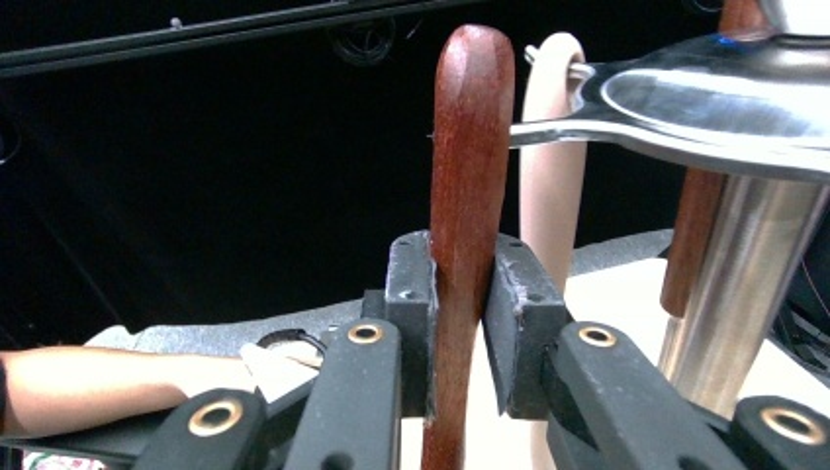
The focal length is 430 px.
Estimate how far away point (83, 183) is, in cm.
106.6
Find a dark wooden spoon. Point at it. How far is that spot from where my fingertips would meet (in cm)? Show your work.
Where the fingertips would meet: pixel (448, 259), depth ≈ 11.2 cm
Dark wooden spoon: pixel (468, 167), depth ≈ 7.9 cm
Ahead = object depth - fingertip depth = 7.9 - 11.2 = -3.3 cm
Right of the fingertips ≈ 0.1 cm
Down from the fingertips ≈ -1.9 cm
Total distance = √(ahead² + right² + down²) = √((-3.3)² + 0.1² + (-1.9)²) = 3.8 cm
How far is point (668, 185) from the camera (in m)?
1.33
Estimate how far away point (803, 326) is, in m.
1.26
